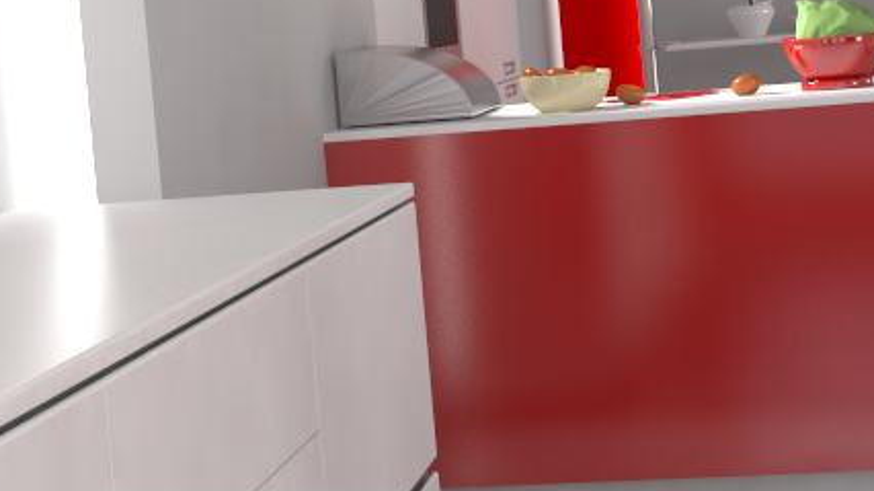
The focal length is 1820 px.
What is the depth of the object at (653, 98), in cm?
424.0
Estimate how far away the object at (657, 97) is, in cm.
424.9
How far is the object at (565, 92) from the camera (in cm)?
403.7
